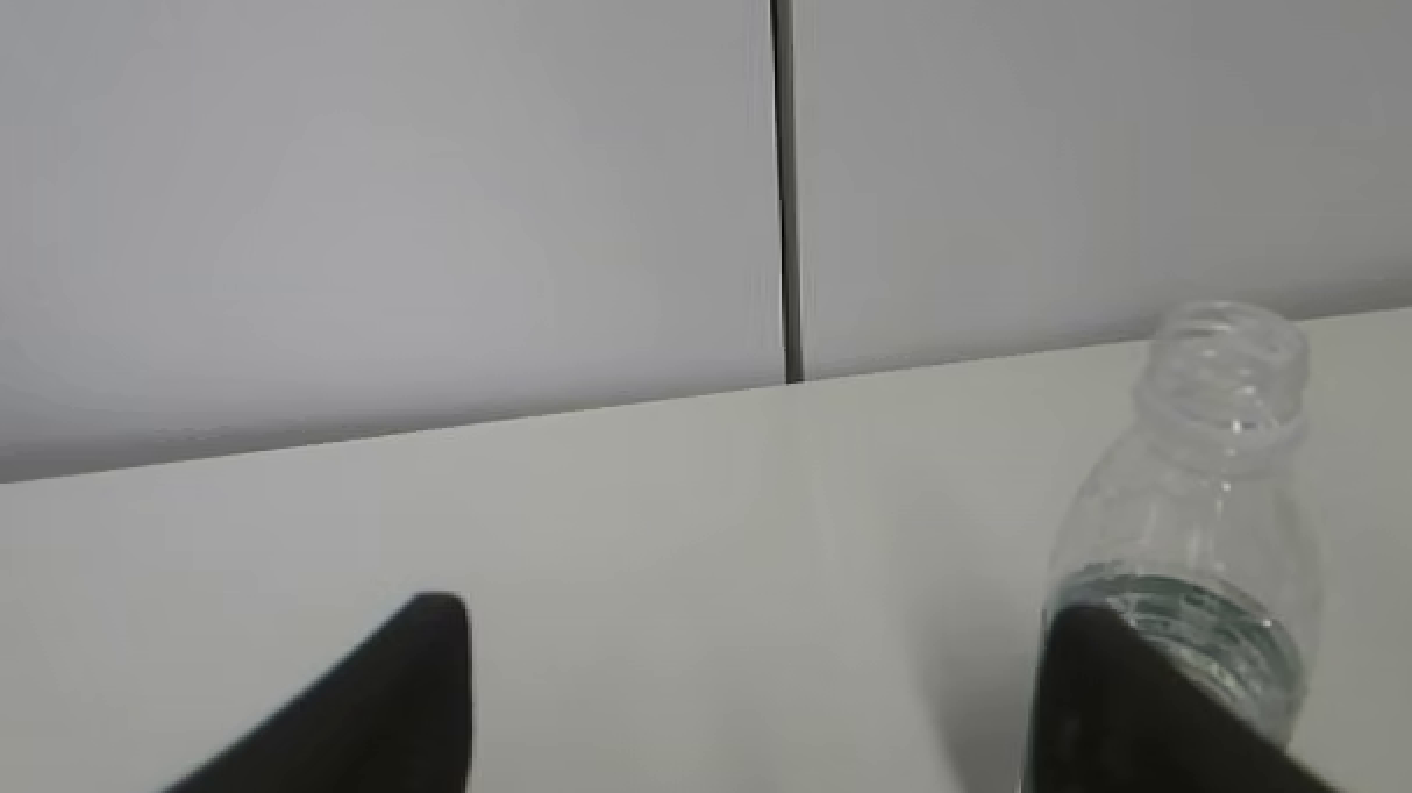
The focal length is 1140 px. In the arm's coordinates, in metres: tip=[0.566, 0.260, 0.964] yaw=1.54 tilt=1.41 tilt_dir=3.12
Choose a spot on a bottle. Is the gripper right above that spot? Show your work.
Bottle: pixel (1192, 582)
Going straight down, the gripper lands: below the picture
Offset right in the picture ≈ 0.087 m
Offset up in the picture ≈ 0.101 m
Picture right, in the arm's axes = (cos(yaw), sin(yaw)) = (cos(1.54), sin(1.54)) = (0.031, 1.000)
Picture up, in the arm's axes = (-sin(yaw), cos(yaw)) = (-1.000, 0.031)
Move = offset right × picture right + offset up × picture up = 0.087 × (0.031, 1.000) + 0.101 × (-1.000, 0.031) = (-0.098, 0.090) m
New position = tip + move = (0.566, 0.260) + (-0.098, 0.090) = (0.468, 0.350) m
Distance to move = √((-0.098)² + 0.090²) = 0.133 m
Lined up (within 0.02 m)? 0.133 ≥ 0.02, so no
